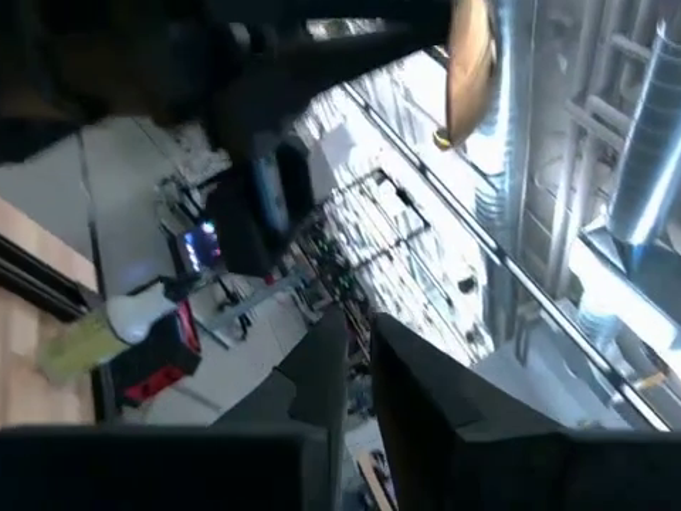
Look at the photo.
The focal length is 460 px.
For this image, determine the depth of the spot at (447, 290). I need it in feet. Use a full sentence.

The spot at (447, 290) has a depth from the camera of 15.0ft.

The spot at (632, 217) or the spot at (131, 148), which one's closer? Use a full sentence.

Between the spot at (131, 148) and the spot at (632, 217), the one more in the foreground is the spot at (632, 217).

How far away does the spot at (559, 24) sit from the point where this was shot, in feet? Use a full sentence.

The distance from the camera to the spot at (559, 24) is 9.0ft.

